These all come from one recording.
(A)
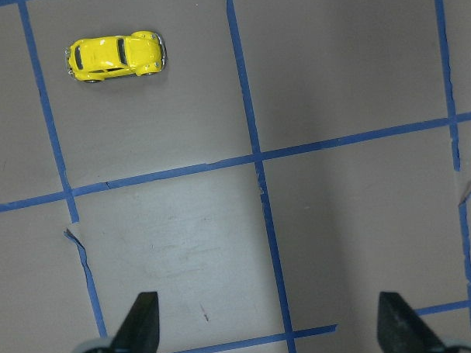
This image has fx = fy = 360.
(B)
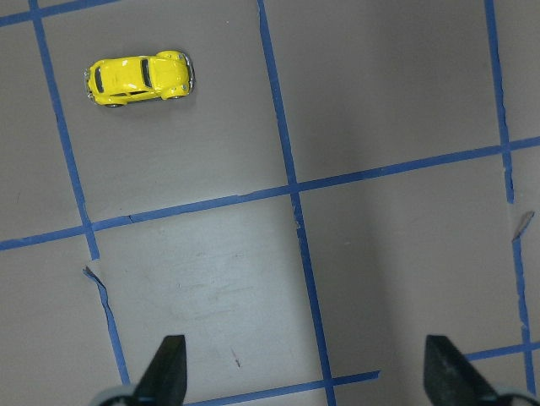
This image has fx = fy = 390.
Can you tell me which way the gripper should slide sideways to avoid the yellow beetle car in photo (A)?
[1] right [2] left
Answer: 1
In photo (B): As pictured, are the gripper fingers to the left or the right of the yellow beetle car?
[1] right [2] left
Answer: 1
